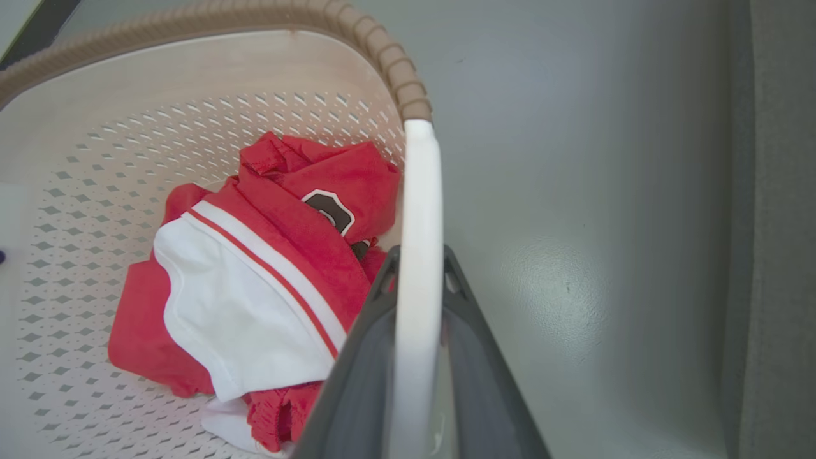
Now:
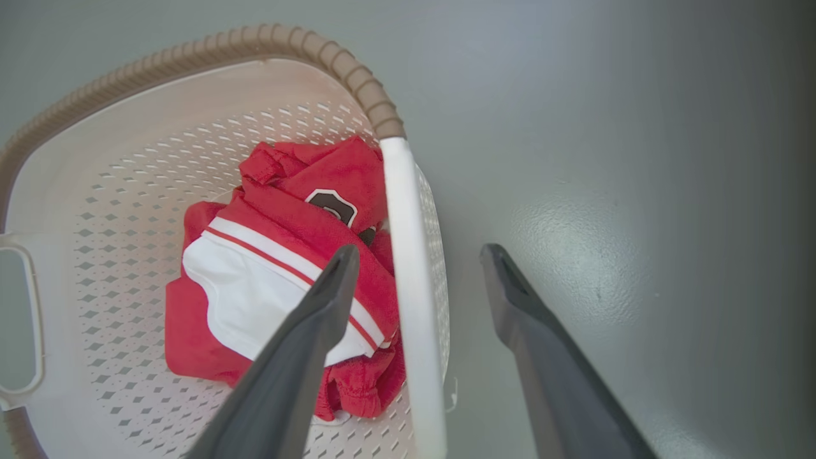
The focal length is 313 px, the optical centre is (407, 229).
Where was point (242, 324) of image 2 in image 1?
[201, 321]
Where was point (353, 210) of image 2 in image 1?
[350, 218]
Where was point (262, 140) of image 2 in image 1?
[270, 130]
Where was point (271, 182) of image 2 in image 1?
[270, 175]
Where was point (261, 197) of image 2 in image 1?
[255, 188]
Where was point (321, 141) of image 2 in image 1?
[330, 142]
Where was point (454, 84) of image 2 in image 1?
[473, 114]
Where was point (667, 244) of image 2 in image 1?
[671, 310]
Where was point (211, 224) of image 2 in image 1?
[195, 207]
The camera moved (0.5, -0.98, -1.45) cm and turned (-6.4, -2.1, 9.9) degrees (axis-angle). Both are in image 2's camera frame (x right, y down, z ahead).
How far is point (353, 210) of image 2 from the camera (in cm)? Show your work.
In image 1: (350, 218)
Lens distortion: small
Corrected for the turn = (350, 218) rotated by (6.4, 2.1, -9.9) degrees = (357, 192)
Parallax in y = 192 − 210 = -18 px
Pixels from centre = 192 − 229 = -37 px
Depth = (focal length × move down − pixels from centre × move ahead) ÷ parallax = (313 × (-0.98) − (-37) × (-1.45)) ÷ (-18) = (-306.74 − 53.65) ÷ (-18) = -360.39 ÷ (-18) = 20.0 cm
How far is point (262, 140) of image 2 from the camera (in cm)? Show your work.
In image 1: (270, 130)
Lens distortion: small
Corrected for the turn = (270, 130) rotated by (6.4, 2.1, -9.9) degrees = (260, 117)
Parallax in y = 117 − 140 = -23 px
Pixels from centre = 117 − 229 = -112 px
Depth = (focal length × move down − pixels from centre × move ahead) ÷ parallax = (313 × (-0.98) − (-112) × (-1.45)) ÷ (-23) = (-306.74 − 162.4) ÷ (-23) = -469.14 ÷ (-23) = 20.4 cm
